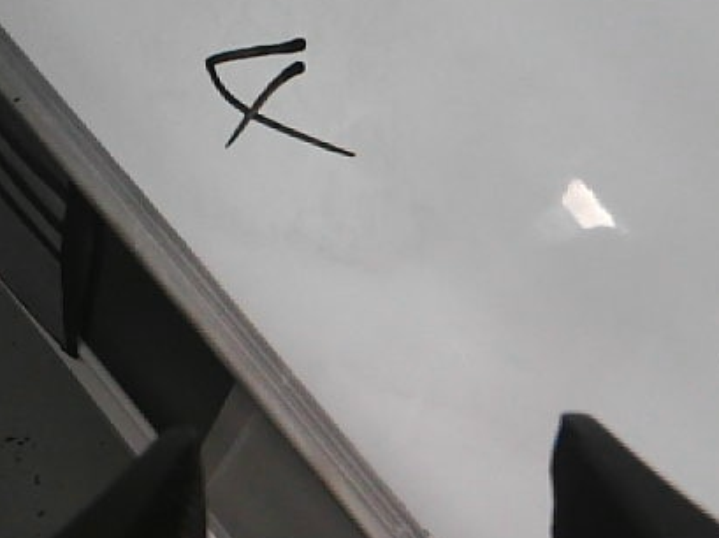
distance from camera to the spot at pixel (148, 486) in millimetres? 95 mm.
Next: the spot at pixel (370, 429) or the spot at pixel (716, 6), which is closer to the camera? The spot at pixel (716, 6).
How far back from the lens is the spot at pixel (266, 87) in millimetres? 332 mm.
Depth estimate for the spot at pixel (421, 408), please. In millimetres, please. 326 mm.
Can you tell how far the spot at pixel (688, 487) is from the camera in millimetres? 294 mm.
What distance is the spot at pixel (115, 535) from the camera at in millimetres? 85 mm.
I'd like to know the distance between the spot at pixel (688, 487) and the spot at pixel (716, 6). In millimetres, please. 160 mm.
